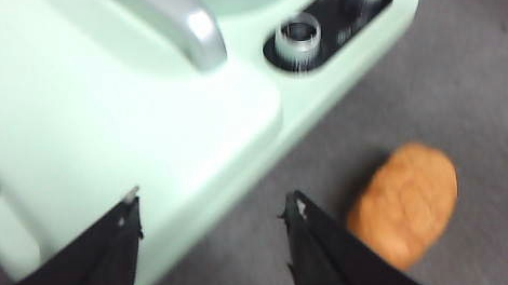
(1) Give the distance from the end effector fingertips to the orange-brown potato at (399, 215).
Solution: 21.6 cm
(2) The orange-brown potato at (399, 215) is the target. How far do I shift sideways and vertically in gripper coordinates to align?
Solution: right: 11.2 cm / down: 10.6 cm
